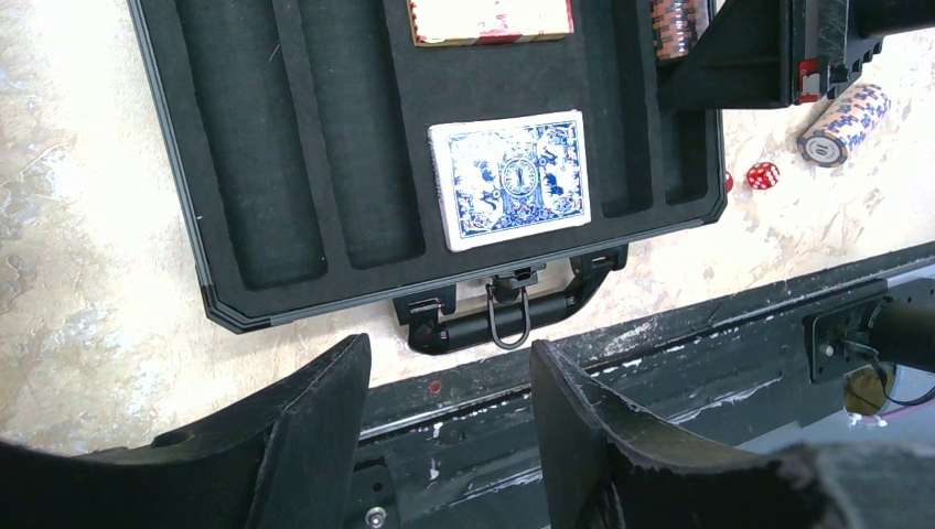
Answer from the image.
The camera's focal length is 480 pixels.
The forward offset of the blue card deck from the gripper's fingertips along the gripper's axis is 5.4 inches.
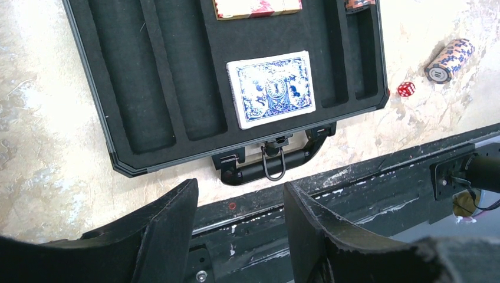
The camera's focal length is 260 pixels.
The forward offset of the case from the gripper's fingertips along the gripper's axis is 5.3 inches.
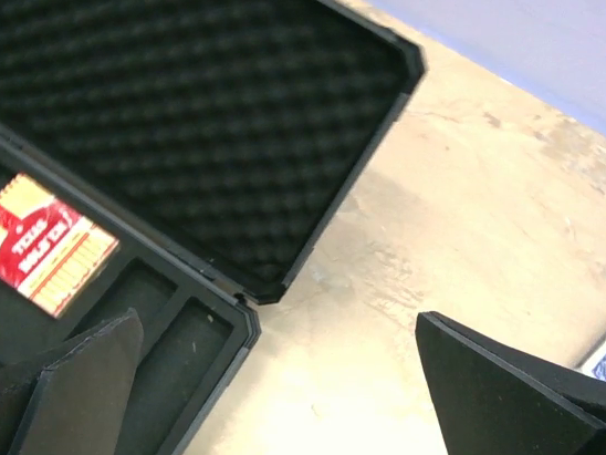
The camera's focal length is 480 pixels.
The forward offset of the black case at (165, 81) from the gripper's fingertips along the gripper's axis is 9.6 inches.
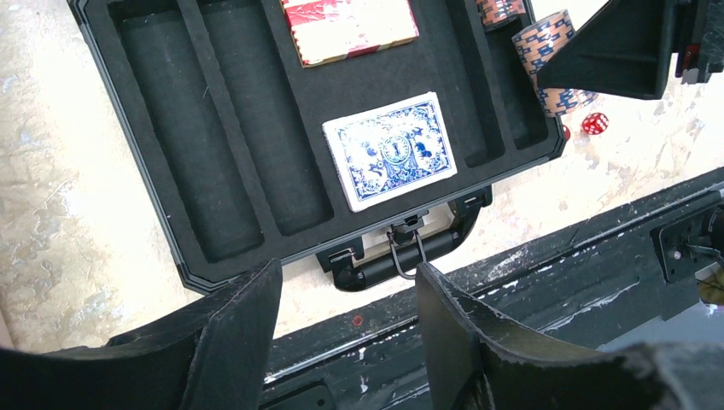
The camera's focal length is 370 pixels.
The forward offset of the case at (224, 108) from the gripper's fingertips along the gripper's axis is 5.1 inches.
